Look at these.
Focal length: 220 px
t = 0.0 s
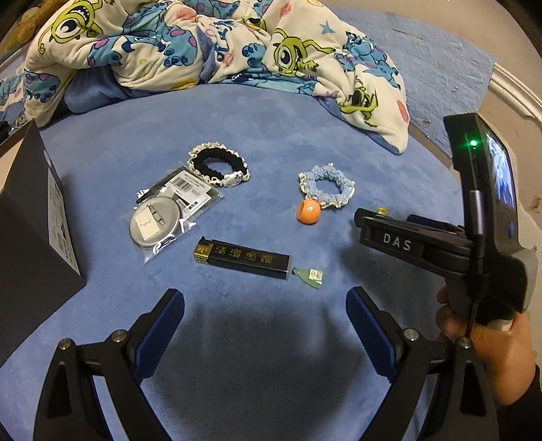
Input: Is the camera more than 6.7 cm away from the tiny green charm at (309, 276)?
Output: Yes.
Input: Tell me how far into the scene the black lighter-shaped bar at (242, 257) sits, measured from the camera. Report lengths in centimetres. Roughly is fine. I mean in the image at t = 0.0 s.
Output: Roughly 17 cm.
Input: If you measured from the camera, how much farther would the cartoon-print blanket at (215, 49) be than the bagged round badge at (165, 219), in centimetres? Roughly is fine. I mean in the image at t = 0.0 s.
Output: Roughly 26 cm.
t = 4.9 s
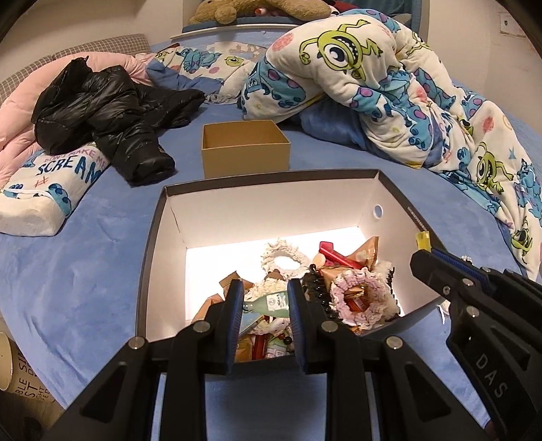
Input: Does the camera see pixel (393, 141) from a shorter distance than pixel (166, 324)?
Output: No.
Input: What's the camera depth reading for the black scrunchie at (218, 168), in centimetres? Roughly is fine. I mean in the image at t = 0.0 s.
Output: Roughly 25 cm.
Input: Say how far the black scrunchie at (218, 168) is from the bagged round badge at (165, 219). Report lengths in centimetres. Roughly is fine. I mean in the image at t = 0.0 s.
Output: Roughly 10 cm.
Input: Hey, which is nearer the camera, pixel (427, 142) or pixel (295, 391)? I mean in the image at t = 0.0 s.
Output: Pixel (295, 391).
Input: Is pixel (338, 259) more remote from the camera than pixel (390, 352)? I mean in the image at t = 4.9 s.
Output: Yes.
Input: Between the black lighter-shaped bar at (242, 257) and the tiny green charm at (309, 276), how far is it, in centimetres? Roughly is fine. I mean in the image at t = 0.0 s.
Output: Roughly 6 cm.
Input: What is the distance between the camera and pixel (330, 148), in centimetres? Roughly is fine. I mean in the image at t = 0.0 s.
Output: Roughly 32 cm.
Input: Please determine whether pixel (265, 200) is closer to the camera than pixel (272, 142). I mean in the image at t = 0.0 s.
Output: Yes.
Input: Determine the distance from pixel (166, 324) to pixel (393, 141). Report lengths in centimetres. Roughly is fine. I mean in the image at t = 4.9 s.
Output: Roughly 69 cm.
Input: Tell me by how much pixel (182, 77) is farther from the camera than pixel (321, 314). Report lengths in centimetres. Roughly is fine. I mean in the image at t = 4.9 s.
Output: Roughly 88 cm.
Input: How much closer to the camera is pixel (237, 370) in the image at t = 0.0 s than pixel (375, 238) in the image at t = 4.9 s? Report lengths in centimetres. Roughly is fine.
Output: 16 cm.
